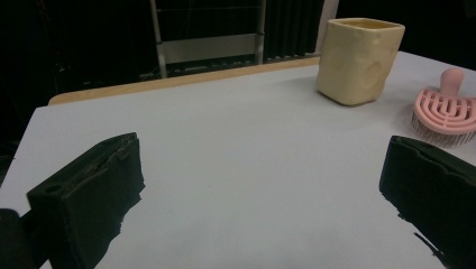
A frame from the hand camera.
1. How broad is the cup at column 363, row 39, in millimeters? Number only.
97
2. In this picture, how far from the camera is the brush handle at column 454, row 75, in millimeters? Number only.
379
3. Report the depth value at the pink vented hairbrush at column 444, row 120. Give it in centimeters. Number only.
28.5
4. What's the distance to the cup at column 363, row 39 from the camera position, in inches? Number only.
12.2
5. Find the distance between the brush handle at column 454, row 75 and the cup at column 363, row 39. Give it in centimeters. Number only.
19.4
